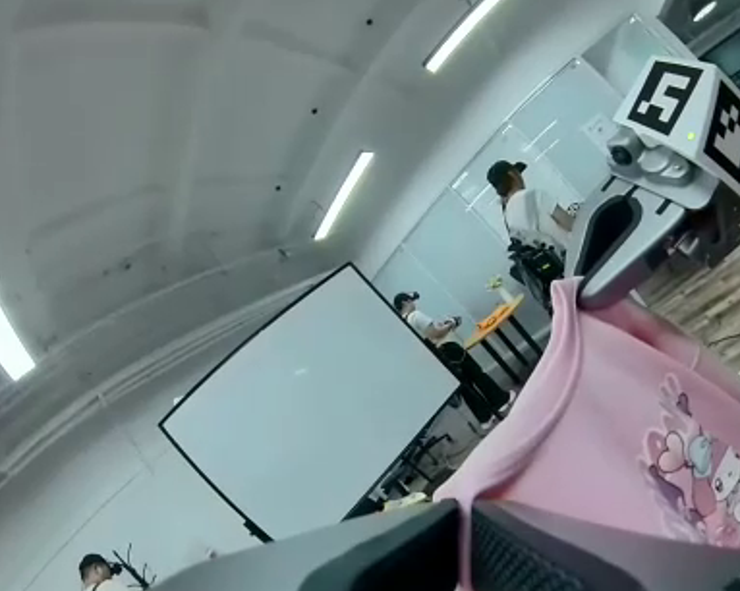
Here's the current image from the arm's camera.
Q: Range to the projection screen at (312,391)?
A. 4.3 ft
B. 13.9 ft
C. 7.7 ft
A: A. 4.3 ft
Q: What is the distance between the camera and the spot at (213,331)?
A. 16.5 ft
B. 10.1 ft
A: B. 10.1 ft
Q: Quick one: depth of the spot at (271,255)?
A. 3.3 ft
B. 11.5 ft
C. 6.2 ft
A: B. 11.5 ft
Q: What is the distance between the camera and the spot at (381,443)?
A. 4.1 ft
B. 2.1 ft
A: A. 4.1 ft
Q: Distance of the spot at (379,319) from the lens?
A. 4.9 ft
B. 3.0 ft
C. 8.0 ft
A: A. 4.9 ft
Q: Please determine how far apart the projection screen at (312,391) and the spot at (271,255) are.
A. 8.3 ft
B. 4.1 ft
A: A. 8.3 ft
Q: Is the spot at (451,120) at less than 5 ft from the camera?
A. Yes
B. No
A: B. No
Q: At what distance from the camera does the spot at (505,290) appear?
A. 5.4 ft
B. 10.1 ft
A: B. 10.1 ft
